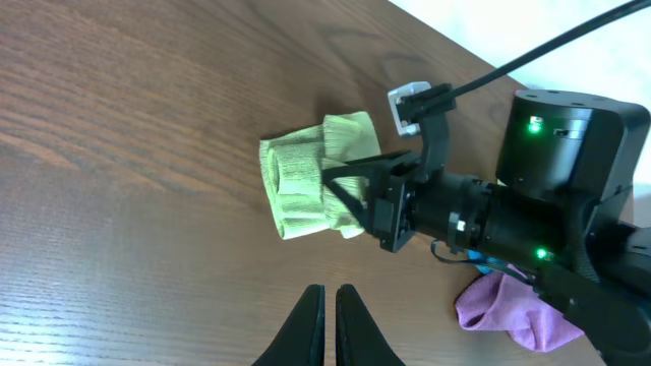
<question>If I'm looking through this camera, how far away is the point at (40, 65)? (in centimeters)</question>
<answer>29.0 centimeters</answer>
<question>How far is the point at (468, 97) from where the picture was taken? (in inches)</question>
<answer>21.8 inches</answer>
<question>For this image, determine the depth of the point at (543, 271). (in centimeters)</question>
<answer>20.4 centimeters</answer>
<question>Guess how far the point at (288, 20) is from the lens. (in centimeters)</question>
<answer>41.0 centimeters</answer>
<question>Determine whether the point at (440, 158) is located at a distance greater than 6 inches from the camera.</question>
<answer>Yes</answer>
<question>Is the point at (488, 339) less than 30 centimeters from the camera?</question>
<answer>No</answer>
